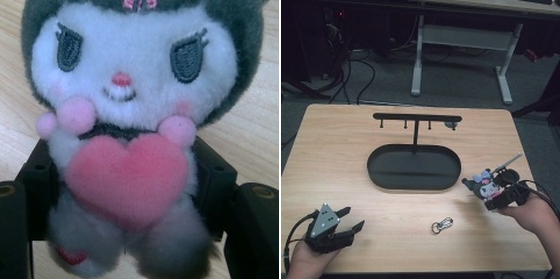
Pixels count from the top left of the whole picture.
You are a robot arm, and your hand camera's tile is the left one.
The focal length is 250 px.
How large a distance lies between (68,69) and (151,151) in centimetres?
3.4

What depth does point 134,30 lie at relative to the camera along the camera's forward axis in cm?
6.9

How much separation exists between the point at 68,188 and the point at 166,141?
0.03 m

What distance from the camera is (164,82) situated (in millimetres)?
75

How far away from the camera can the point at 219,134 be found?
174mm

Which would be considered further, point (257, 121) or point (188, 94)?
point (257, 121)

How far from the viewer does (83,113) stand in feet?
0.24

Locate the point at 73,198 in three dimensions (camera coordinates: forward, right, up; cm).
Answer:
(7.7, -2.1, -1.8)

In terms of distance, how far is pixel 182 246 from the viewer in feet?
0.25

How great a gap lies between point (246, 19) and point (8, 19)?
148 millimetres

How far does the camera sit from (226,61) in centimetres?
7.6

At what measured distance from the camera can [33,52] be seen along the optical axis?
73 millimetres

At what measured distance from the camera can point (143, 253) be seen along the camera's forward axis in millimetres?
76

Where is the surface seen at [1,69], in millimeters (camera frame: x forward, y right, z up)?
(156, -92, 47)

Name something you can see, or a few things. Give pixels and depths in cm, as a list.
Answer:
- plush toy (130, 110): 7.5 cm

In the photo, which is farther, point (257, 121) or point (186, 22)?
point (257, 121)
